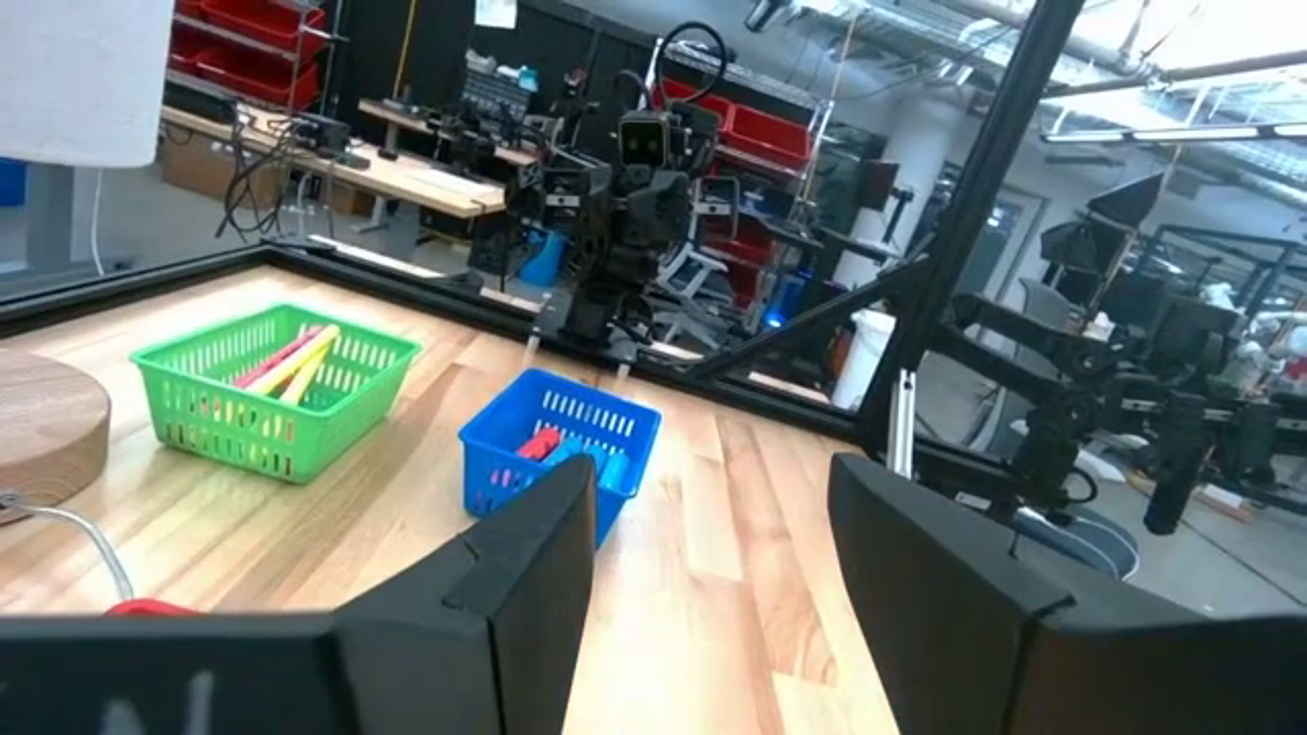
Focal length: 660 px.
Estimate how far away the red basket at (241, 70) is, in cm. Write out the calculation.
Actual size ≈ 87.2 cm
Edges: (196, 64), (318, 89)
Apparent size = √((318 − 196)² + (89 − 64)²) = 125 px
Distance = focal length × actual size ÷ apparent size = 660 × 87.2 ÷ 125 = 460.4 cm
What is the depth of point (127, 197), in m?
3.39
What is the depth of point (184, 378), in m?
0.36
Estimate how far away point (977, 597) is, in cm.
6.6
